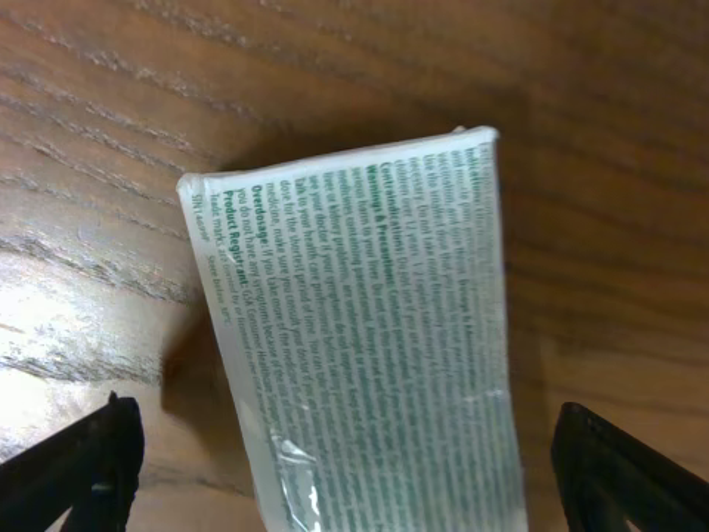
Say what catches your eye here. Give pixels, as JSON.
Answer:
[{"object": "white packet", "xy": [367, 325]}]

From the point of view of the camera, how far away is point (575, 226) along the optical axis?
0.107 metres

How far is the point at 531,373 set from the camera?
0.378 ft

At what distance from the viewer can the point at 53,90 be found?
0.089 meters

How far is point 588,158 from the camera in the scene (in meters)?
0.104

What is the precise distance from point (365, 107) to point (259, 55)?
2.3 centimetres

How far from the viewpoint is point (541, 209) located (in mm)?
105

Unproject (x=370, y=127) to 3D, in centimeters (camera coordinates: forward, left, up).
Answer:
(9.7, -0.3, 2.8)

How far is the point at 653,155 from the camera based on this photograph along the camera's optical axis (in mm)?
106

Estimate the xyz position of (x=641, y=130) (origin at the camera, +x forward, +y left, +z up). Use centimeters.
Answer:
(10.4, -6.2, 2.9)

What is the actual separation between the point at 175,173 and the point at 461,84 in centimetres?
6.1

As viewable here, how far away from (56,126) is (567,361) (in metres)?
0.122

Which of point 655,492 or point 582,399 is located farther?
point 582,399

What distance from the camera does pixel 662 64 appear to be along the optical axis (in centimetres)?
10.1

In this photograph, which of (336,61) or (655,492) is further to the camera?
(336,61)

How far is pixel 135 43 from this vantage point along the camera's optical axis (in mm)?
89

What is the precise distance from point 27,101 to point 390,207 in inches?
2.85

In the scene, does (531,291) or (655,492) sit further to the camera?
(531,291)
